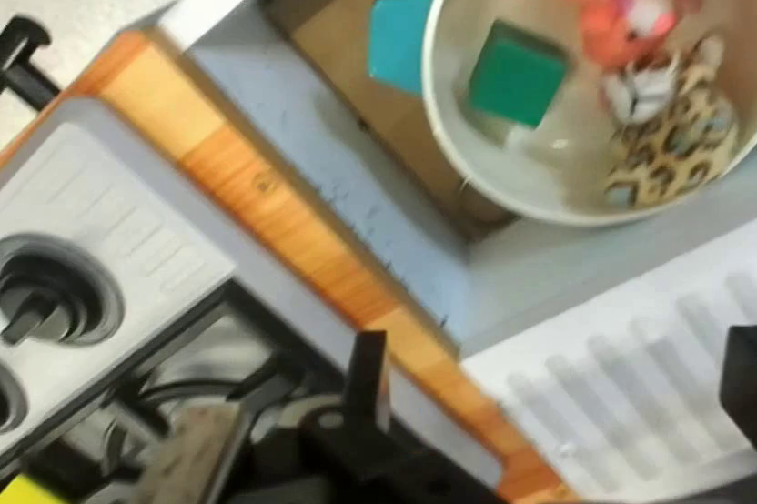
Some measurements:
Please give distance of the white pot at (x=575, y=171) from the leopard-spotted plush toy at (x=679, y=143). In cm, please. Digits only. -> 4
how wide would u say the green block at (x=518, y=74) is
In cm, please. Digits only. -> 3
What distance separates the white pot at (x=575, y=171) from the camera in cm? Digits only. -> 27
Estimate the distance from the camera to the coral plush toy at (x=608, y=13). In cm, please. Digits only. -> 24
